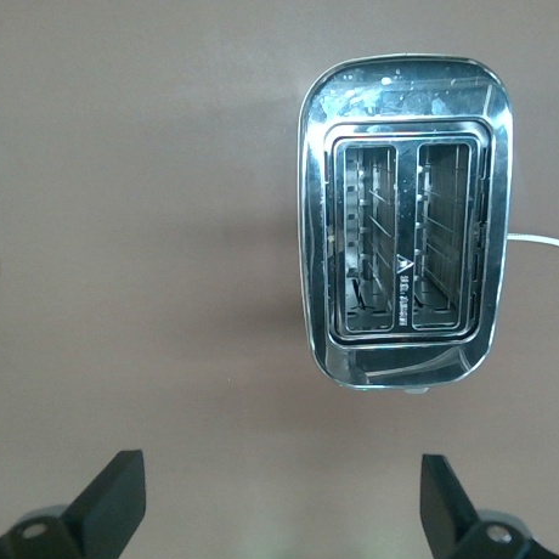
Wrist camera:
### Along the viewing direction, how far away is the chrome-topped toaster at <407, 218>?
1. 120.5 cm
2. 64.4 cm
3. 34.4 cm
3

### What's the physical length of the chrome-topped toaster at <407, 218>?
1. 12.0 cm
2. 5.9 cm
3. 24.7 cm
3

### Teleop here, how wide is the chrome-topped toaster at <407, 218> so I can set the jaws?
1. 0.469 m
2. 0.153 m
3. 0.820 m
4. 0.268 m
2

